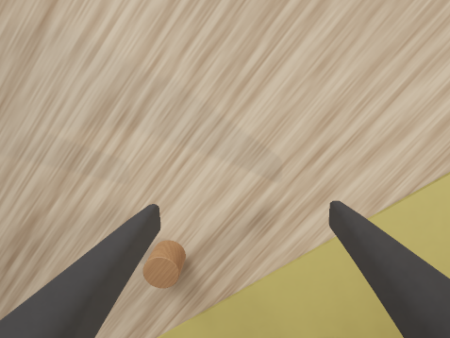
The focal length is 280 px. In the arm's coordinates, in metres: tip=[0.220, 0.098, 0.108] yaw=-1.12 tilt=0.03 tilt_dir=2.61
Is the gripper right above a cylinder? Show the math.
Cylinder: pixel (164, 264)
Going straight down, the gripper lands at: (245, 187)
Error right in the picture ~ -0.054 m
Error up in the picture ~ -0.045 m
Picture right, in the arm's axes = (cos(yaw), sin(yaw)) = (cos(-1.12), sin(-1.12)) = (0.436, -0.900)
Picture up, in the arm's axes = (-sin(yaw), cos(yaw)) = (0.900, 0.436)
Move = error right * picture right + error up * picture up = -0.054 * (0.436, -0.900) + (-0.045) * (0.900, 0.436) = (-0.064, 0.029) m
Target = tip + move = (0.220, 0.098) + (-0.064, 0.029) = (0.156, 0.127) m
Length of the move = sqrt((-0.064)**2 + 0.029**2) = 0.070 m
Lined up (within 0.02 m)? 0.070 >= 0.02, so no
